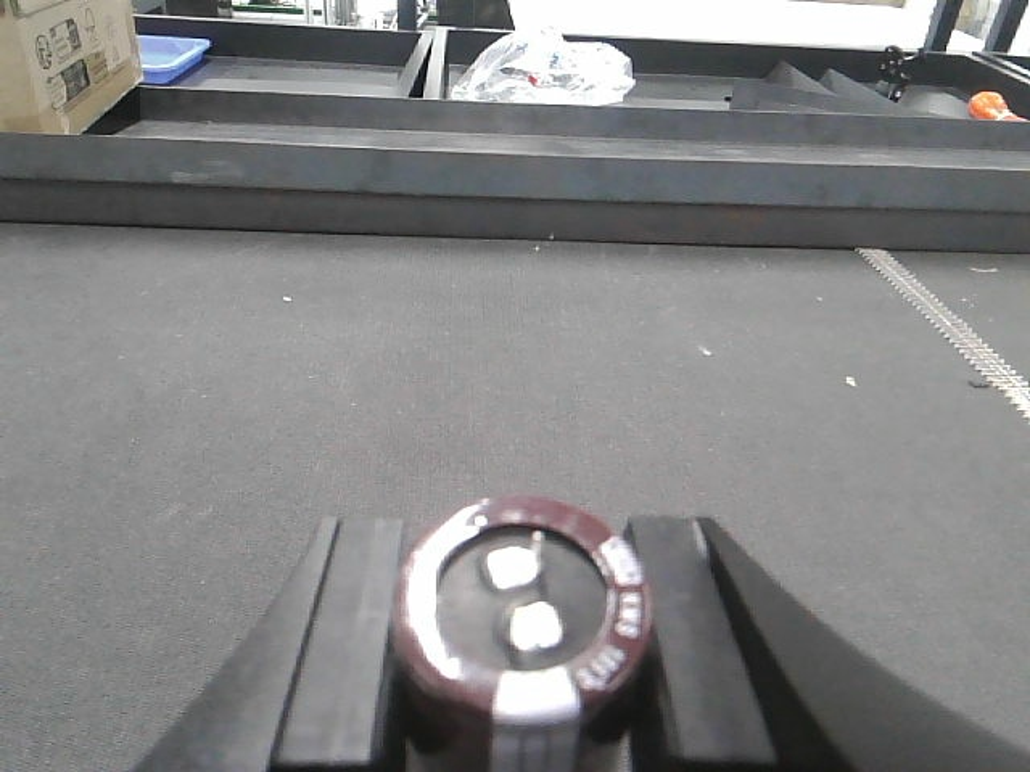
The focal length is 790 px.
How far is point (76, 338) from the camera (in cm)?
54.6
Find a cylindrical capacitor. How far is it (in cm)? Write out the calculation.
Position in the image: (523, 618)
Edges: (393, 634), (649, 634)
Apparent size = 649 - 393 = 256 px
True size ≈ 2.8 cm
Distance = focal length * true size / apparent size = 790 * 2.8 / 256 = 8.6 cm
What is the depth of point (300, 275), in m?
0.640
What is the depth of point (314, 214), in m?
0.697
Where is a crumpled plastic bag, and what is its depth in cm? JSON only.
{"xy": [539, 68], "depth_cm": 133.5}
